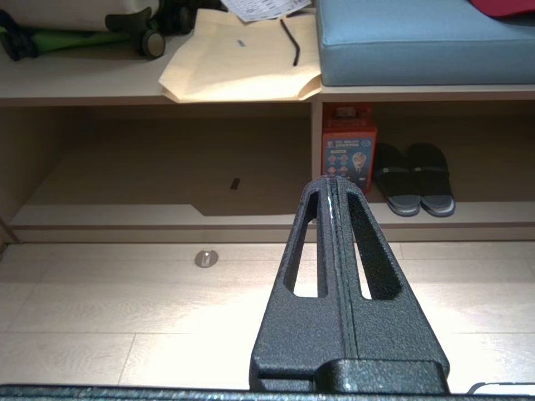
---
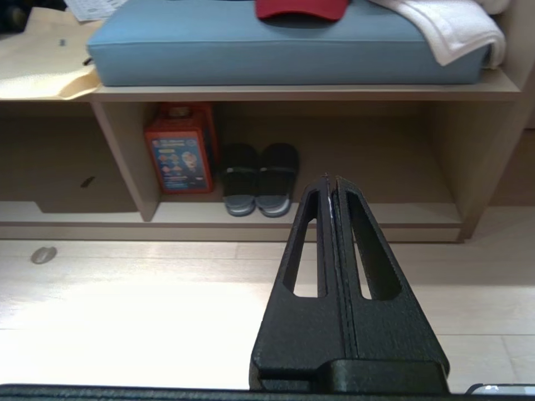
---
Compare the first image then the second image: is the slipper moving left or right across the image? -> left
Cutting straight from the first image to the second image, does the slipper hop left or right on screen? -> left
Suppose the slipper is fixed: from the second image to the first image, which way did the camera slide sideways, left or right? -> left
